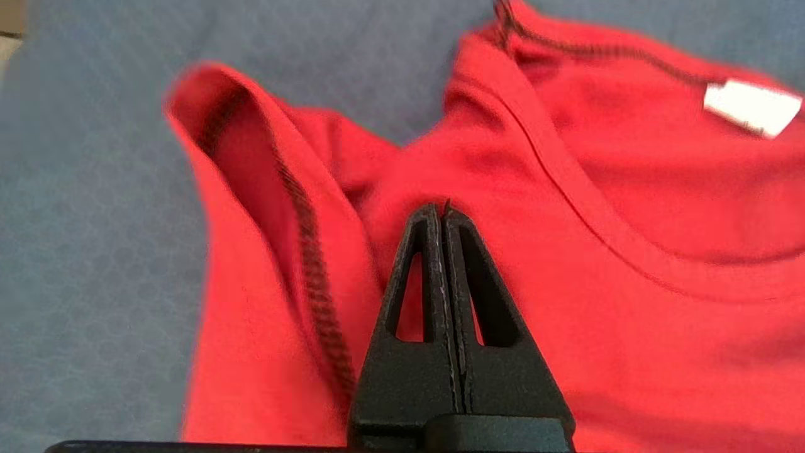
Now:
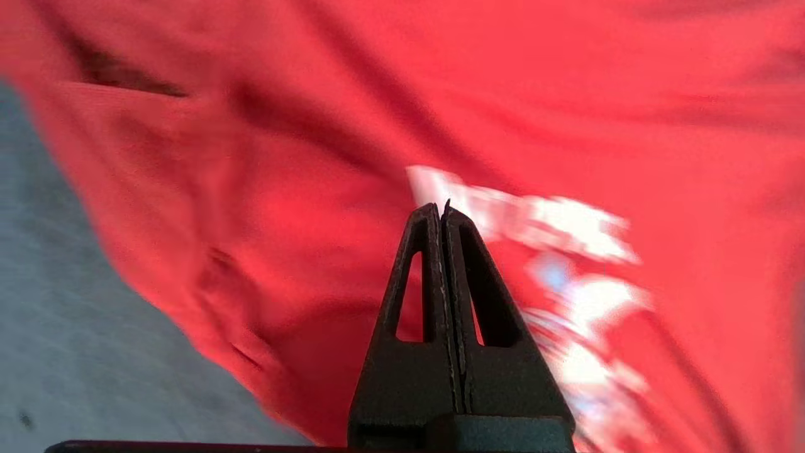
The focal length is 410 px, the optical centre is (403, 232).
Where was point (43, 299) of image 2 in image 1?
out of view
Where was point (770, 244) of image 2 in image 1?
out of view
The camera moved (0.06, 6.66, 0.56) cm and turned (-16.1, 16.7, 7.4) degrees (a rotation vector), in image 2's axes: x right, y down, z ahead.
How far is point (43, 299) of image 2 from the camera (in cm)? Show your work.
Same point in image 1: out of view, so can't triangulate
Depth by eye ~ 12.9 cm
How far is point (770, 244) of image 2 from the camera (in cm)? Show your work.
Same point in image 1: out of view, so can't triangulate
Depth by eye ~ 22.8 cm
